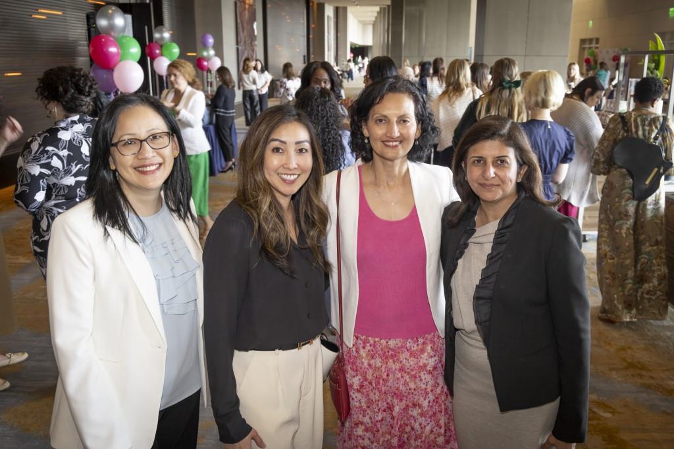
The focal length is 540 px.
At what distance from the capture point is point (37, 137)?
271 cm

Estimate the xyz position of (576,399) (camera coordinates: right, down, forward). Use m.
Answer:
(0.69, 0.51, 1.55)

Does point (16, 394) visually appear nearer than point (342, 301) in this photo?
No

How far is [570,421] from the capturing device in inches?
61.7

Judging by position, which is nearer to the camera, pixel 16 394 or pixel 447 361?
pixel 447 361

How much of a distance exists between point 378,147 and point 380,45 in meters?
49.6

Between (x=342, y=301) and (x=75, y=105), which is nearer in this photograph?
(x=342, y=301)

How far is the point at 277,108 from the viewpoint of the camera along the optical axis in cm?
162

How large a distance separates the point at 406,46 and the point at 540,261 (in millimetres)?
23587

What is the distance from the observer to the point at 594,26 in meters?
24.3

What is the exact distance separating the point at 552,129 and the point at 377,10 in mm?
48664

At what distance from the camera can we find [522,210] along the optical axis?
62.1 inches

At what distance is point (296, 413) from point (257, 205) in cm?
64

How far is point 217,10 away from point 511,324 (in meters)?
14.6

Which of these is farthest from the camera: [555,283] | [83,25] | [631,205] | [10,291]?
[83,25]

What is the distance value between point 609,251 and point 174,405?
137 inches

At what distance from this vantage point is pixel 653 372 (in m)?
3.35

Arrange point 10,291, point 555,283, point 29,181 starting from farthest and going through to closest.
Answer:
point 10,291 → point 29,181 → point 555,283

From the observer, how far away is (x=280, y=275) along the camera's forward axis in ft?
5.11

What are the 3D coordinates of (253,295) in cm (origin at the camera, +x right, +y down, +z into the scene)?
(-24, 20, 153)

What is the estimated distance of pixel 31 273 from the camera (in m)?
4.89

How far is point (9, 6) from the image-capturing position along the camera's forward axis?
26.0 ft

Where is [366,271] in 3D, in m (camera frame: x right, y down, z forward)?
(0.10, 0.16, 1.82)
